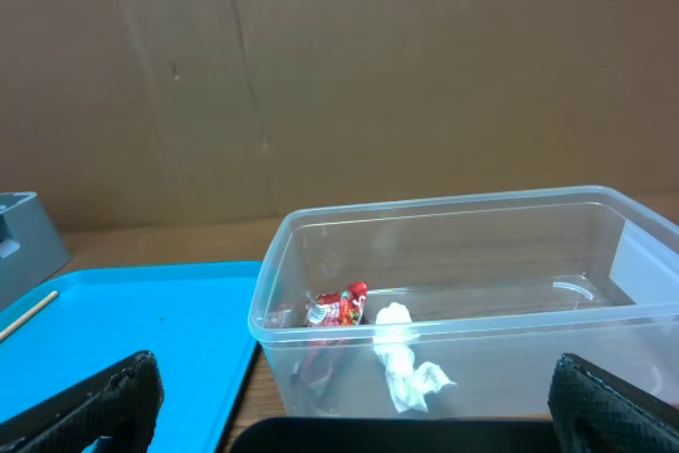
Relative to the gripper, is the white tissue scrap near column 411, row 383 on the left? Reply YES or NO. NO
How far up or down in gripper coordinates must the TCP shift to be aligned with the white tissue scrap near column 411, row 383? 14.4 cm down
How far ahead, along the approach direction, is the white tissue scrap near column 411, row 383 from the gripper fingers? 13.8 cm
